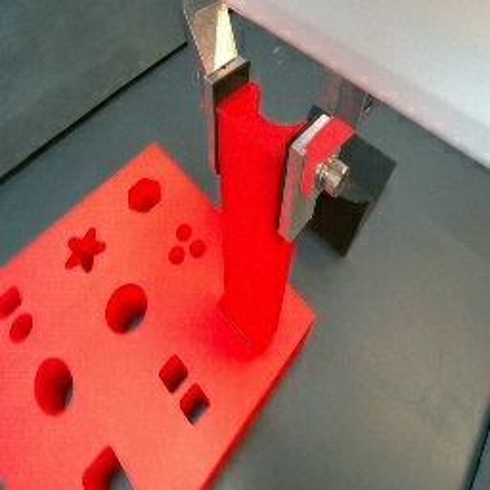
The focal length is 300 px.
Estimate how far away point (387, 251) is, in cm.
33.9
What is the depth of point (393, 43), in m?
0.068
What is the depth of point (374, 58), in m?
0.071
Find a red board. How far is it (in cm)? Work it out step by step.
Pixel: (115, 383)
Endpoints: (21, 252), (219, 465)
Apparent size = √((219 - 21)² + (465 - 252)²) = 291 px
Actual size ≈ 22.7 cm
Depth = focal length · actual size / apparent size = 300 · 22.7 / 291 = 23.4 cm
